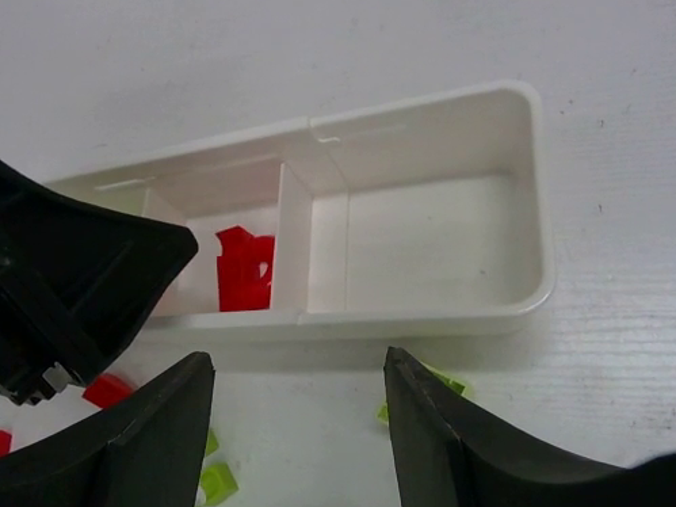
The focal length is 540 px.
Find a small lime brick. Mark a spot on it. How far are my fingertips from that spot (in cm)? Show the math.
Where the fingertips would meet: at (298, 362), depth ≈ 14.9 cm
Small lime brick: at (220, 485), depth ≈ 26.9 cm
Ahead = object depth − fingertip depth = 26.9 − 14.9 = 12.0 cm
Right of the fingertips ≈ -4.4 cm
Down from the fingertips ≈ 7.8 cm
Distance = √(ahead² + right² + down²) = √(12.0² + (-4.4)² + 7.8²) = 15.0 cm
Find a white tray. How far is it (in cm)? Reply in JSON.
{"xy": [403, 208], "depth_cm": 28.1}
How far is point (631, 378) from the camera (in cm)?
22.1
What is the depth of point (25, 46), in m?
0.48
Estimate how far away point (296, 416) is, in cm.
27.6
